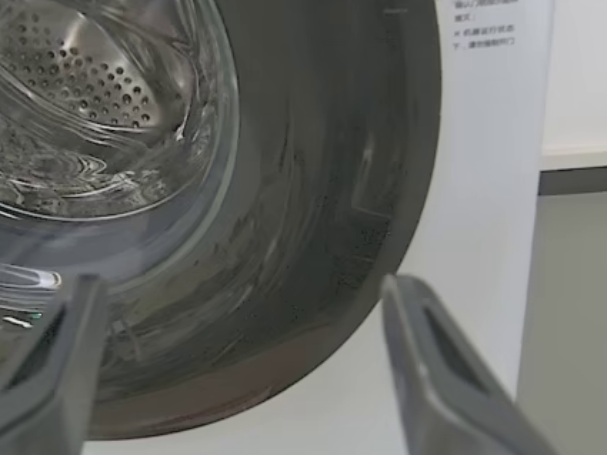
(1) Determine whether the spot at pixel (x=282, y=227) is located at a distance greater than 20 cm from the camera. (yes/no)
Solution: yes
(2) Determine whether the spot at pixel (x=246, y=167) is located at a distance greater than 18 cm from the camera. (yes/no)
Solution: yes
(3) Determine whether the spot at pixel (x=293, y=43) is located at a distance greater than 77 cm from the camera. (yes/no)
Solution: no
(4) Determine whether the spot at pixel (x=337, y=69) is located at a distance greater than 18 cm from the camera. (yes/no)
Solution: yes
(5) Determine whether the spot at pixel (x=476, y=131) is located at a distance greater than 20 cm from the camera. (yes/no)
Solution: yes
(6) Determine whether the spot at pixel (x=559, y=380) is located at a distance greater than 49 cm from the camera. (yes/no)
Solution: yes
